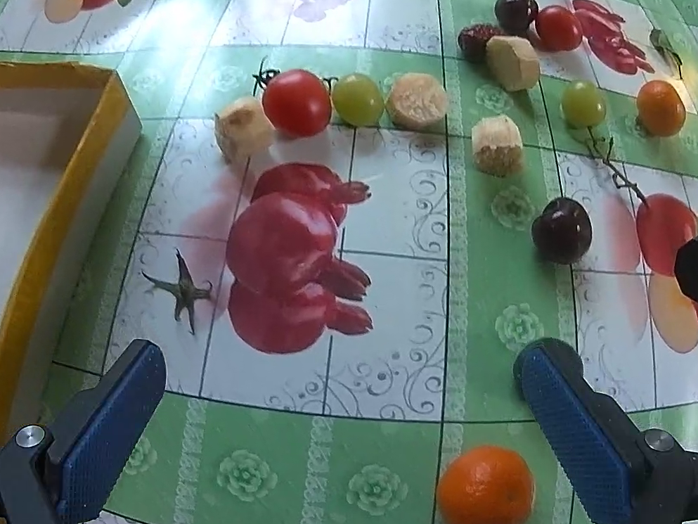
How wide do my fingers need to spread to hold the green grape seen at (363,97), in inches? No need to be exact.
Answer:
1 inch
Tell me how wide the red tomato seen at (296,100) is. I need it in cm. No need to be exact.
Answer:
3 centimetres
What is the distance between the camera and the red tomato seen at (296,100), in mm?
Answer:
191 millimetres
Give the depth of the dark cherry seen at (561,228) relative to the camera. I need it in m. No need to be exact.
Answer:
0.17 metres
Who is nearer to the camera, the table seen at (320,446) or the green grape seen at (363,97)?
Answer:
the table
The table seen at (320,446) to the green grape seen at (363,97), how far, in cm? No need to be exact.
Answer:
15 centimetres
